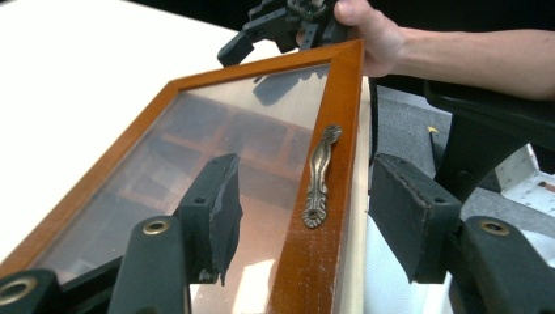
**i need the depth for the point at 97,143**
30.3 centimeters

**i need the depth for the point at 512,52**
32.3 centimeters

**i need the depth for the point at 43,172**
27.1 centimeters

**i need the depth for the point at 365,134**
39.2 centimeters

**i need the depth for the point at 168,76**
39.7 centimeters

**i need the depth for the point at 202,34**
48.7 centimeters

